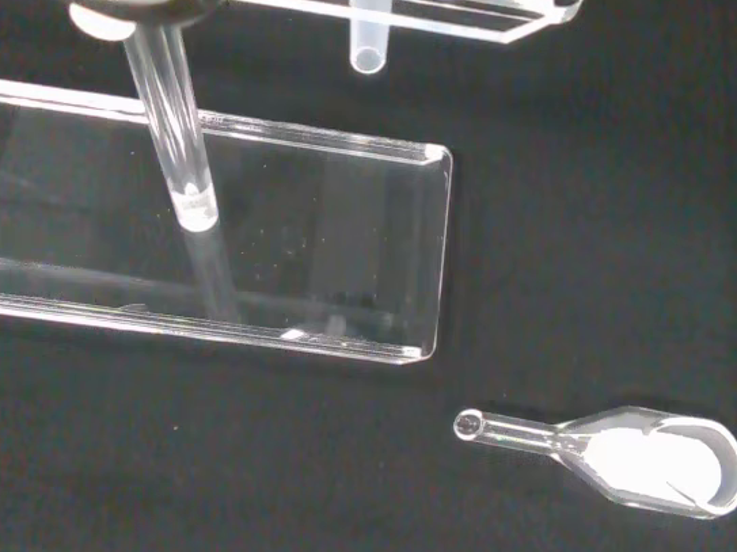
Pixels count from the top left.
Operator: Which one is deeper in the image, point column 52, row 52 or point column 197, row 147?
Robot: point column 52, row 52
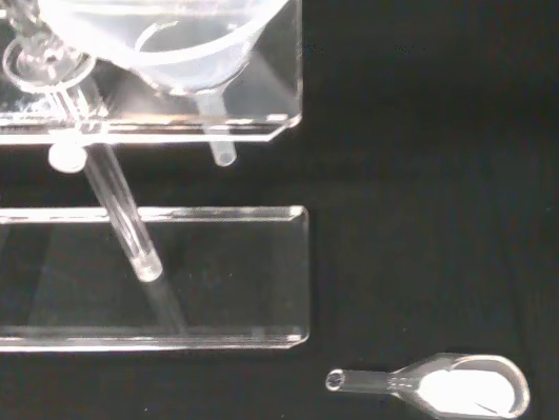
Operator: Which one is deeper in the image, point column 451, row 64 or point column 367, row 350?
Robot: point column 451, row 64
